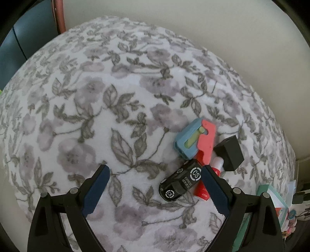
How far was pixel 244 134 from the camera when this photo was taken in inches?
7.95

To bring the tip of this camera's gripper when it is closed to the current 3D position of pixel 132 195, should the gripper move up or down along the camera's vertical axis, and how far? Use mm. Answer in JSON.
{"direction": "down", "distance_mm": 49}

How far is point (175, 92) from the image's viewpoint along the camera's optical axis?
20.5 cm

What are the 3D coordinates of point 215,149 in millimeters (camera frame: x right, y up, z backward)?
(101, -26, -176)

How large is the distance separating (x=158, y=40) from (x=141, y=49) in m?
0.084

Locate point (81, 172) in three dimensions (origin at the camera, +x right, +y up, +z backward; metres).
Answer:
(-0.103, -0.056, -0.139)

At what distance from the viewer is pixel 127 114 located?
178 mm

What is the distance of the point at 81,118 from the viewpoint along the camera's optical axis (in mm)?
164

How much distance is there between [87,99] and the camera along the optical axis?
176 mm

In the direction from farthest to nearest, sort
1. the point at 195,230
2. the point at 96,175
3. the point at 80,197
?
the point at 195,230 > the point at 96,175 > the point at 80,197

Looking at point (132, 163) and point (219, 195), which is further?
point (132, 163)

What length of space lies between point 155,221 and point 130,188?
0.060 meters

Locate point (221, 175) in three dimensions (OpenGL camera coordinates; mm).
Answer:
(114, -71, -171)

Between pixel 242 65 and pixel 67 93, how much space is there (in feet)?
1.654

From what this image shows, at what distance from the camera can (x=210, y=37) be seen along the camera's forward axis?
0.273m

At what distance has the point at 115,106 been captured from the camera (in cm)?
18.0

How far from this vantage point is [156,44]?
26.0 cm

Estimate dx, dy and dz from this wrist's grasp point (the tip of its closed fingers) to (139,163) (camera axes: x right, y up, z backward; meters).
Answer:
(-0.020, -0.007, -0.028)

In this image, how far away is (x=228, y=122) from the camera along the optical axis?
0.204 meters

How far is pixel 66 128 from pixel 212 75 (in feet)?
1.093

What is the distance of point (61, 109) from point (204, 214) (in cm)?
30.2

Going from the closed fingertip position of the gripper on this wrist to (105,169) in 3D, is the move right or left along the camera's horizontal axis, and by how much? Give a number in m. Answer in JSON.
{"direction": "left", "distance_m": 0.045}

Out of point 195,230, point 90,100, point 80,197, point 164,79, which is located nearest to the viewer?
point 80,197

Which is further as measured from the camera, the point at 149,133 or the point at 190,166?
the point at 149,133

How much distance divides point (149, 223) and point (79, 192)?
117 mm

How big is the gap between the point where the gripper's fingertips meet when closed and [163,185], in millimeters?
36

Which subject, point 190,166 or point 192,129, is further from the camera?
point 192,129
